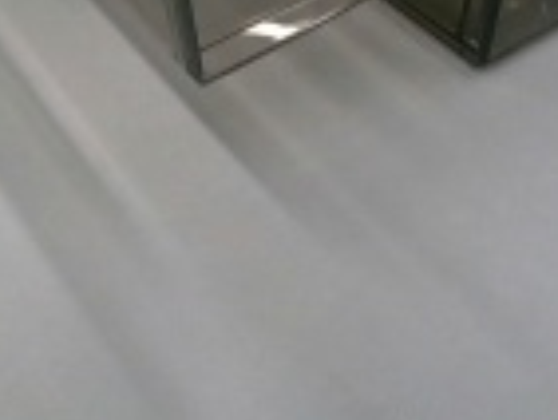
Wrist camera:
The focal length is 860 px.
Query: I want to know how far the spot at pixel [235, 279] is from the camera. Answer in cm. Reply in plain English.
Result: Seen from the camera, the spot at pixel [235, 279] lies at a depth of 16 cm.
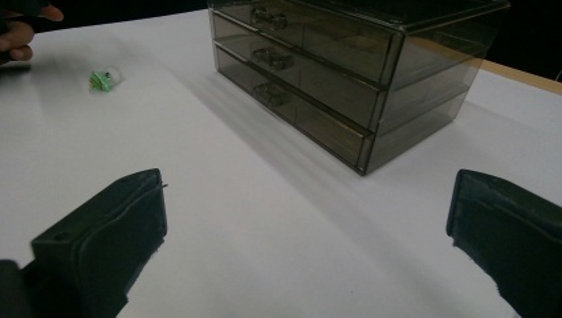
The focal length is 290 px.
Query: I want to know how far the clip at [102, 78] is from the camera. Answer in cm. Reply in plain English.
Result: Seen from the camera, the clip at [102, 78] lies at a depth of 30 cm.
